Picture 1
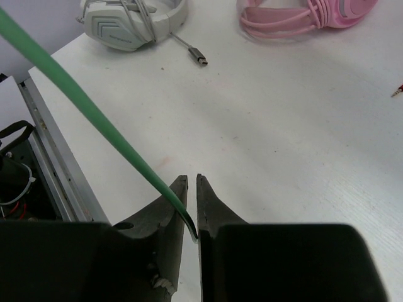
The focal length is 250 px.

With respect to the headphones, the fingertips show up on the left side of the frame.
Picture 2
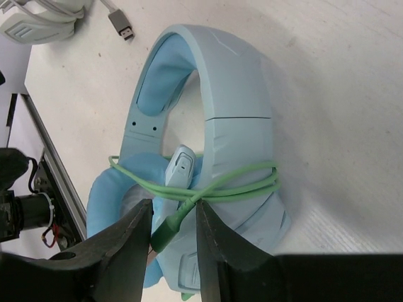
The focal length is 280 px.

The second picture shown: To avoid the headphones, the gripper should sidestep right.
